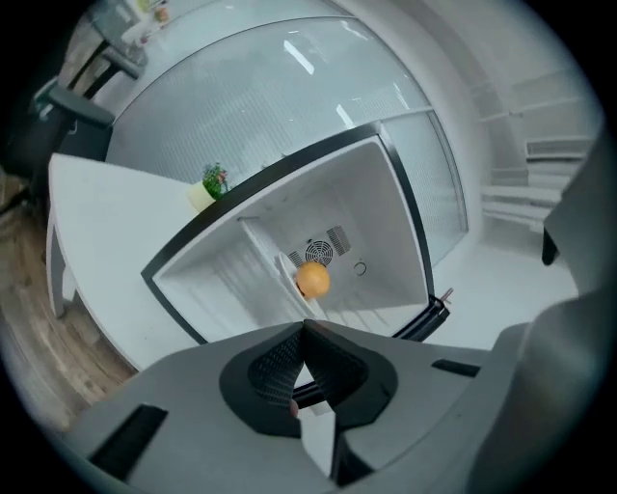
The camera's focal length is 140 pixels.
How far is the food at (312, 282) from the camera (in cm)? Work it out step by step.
True size ≈ 6.6 cm
Endpoints: (312, 261), (312, 297)
Apparent size = 297 − 261 = 36 px
Distance = focal length × true size ÷ apparent size = 140 × 6.6 ÷ 36 = 25.7 cm
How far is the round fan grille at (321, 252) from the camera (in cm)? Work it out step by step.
True size ≈ 7.6 cm
Endpoints: (306, 248), (331, 255)
Apparent size = √((331 − 306)² + (255 − 248)²) = 26 px
Distance = focal length × true size ÷ apparent size = 140 × 7.6 ÷ 26 = 40.9 cm
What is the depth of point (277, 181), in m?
0.17
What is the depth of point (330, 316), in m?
0.41
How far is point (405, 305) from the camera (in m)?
0.30
